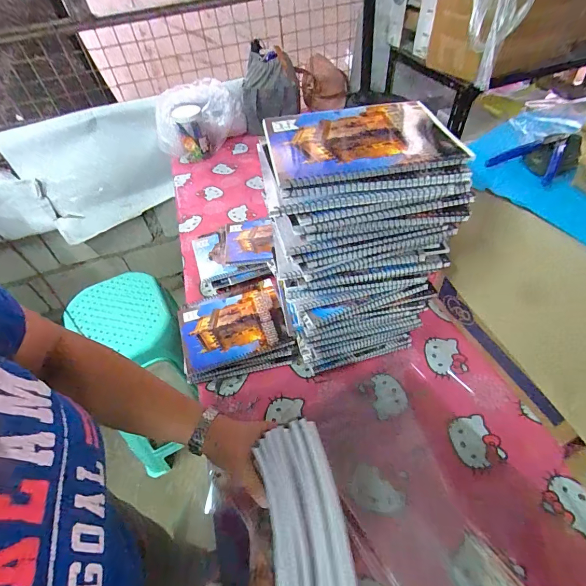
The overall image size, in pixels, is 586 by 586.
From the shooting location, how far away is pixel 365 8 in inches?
49.54

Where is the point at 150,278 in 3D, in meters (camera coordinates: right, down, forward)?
(-0.443, -0.044, 1.068)

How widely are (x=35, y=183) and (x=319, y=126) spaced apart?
1298 millimetres

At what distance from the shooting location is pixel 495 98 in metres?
1.539

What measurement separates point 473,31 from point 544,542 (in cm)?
111.2

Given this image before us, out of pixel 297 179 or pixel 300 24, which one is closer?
pixel 297 179

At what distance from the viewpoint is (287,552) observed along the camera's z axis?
30.7cm

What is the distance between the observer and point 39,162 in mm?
1246

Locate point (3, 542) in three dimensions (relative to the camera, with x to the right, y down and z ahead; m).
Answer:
(-0.154, 0.133, 0.184)

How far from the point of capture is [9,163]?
1207 millimetres

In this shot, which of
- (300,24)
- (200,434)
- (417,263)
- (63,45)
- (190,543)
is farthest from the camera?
(300,24)

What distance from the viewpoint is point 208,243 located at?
84.5 cm

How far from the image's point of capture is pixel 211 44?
4.118ft

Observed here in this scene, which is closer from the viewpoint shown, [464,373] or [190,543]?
[464,373]

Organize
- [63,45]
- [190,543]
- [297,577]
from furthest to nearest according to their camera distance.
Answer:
[63,45] > [190,543] > [297,577]

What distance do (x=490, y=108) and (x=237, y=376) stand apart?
170.2cm

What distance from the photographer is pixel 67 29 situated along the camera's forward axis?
1056mm

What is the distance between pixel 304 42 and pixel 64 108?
887 mm

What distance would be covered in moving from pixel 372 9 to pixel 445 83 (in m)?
0.410

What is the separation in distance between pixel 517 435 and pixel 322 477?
1.257 feet

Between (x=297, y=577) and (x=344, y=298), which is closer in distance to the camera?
(x=297, y=577)

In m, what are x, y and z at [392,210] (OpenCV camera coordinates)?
(0.111, -0.091, 0.383)

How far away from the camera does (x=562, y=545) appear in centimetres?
44.7
